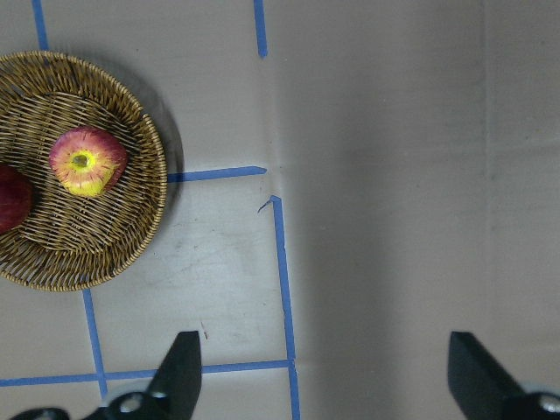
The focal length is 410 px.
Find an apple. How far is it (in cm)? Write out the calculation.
Location: (88, 159)
Edges: (67, 132), (110, 188)
Span in pixels = √((110 - 67)² + (188 - 132)²) = 71 px
Real span ≈ 6.7 cm
Depth = focal length · real span / span in pixels = 410 · 6.7 / 71 = 38.7 cm
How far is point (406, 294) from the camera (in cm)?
47.7
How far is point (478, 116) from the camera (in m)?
0.445
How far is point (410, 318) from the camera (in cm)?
48.2
